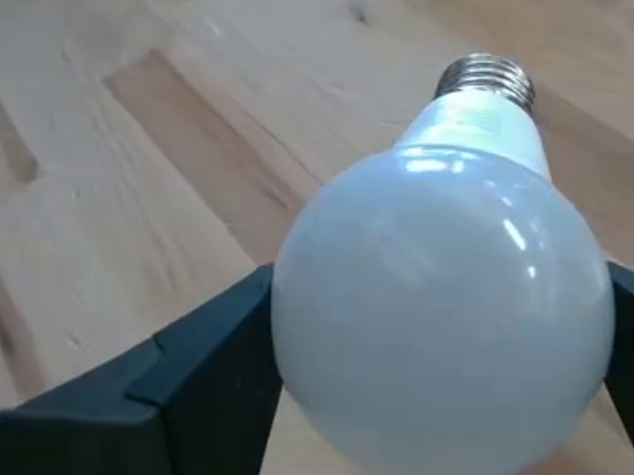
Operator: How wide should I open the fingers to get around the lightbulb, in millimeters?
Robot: 52 millimeters
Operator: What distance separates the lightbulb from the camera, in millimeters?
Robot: Maybe 78 millimeters.
